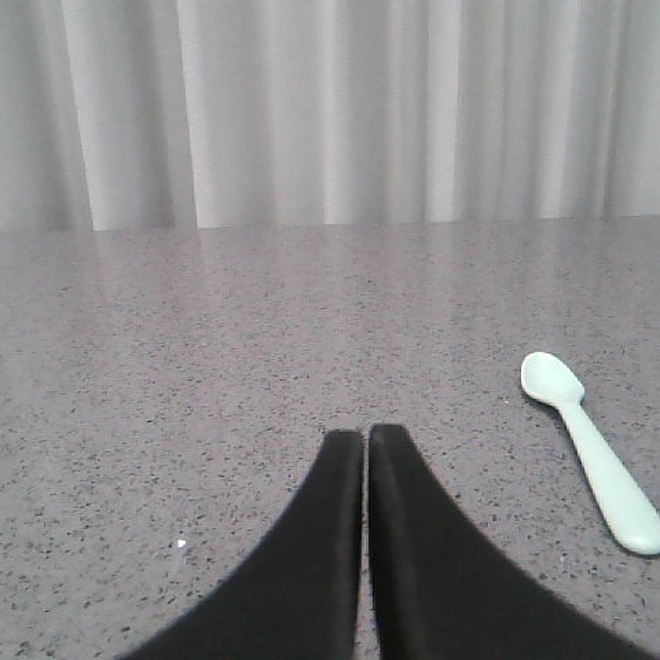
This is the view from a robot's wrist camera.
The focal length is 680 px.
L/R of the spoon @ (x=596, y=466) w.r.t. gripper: right
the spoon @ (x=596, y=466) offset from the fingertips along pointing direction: 0.16 m
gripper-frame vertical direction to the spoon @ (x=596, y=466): down
